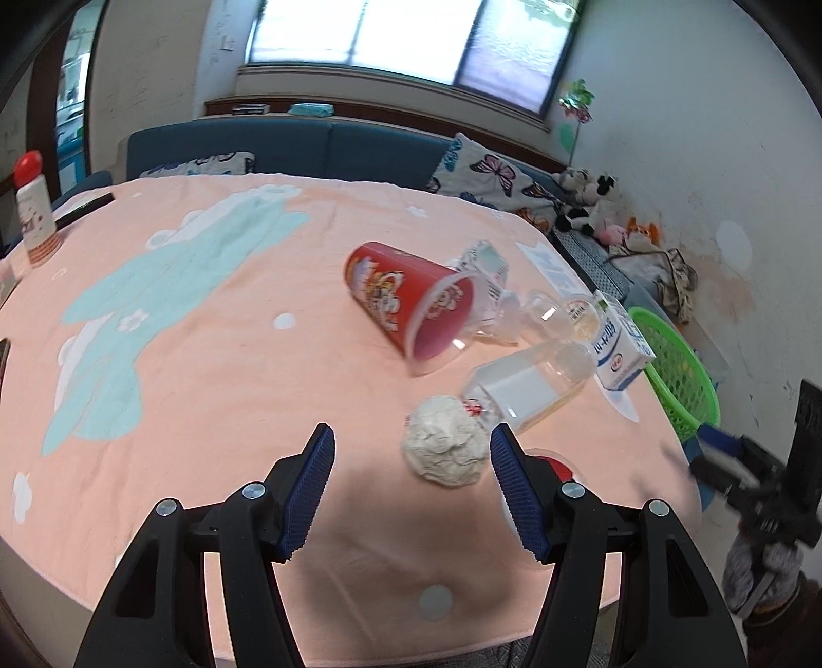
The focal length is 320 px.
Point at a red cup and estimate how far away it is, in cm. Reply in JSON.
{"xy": [384, 283], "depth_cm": 24.3}
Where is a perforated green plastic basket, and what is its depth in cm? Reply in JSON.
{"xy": [677, 376], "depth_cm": 47.3}
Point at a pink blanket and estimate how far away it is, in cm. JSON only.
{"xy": [221, 335], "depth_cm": 23.5}
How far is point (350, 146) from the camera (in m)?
1.09
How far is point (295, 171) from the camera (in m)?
1.11
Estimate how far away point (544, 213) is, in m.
1.24
